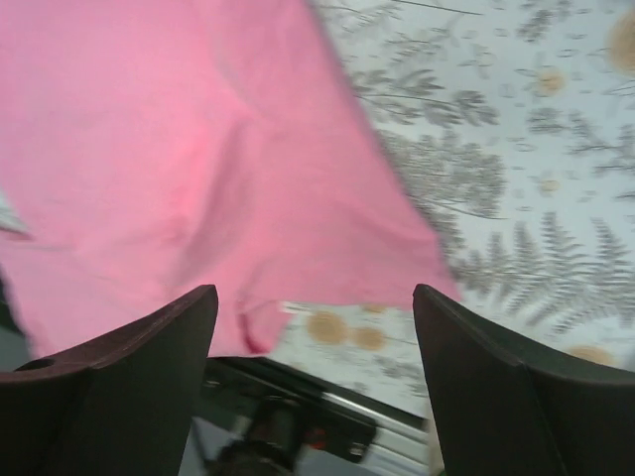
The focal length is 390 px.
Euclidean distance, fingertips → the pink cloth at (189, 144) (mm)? 216
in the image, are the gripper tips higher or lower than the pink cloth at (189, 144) lower
